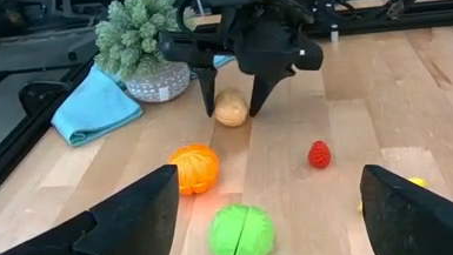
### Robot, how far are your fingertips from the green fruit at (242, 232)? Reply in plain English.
Distance is 18.8 centimetres.

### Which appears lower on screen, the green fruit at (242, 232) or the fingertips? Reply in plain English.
In the frame, the green fruit at (242, 232) appears lower than the fingertips.

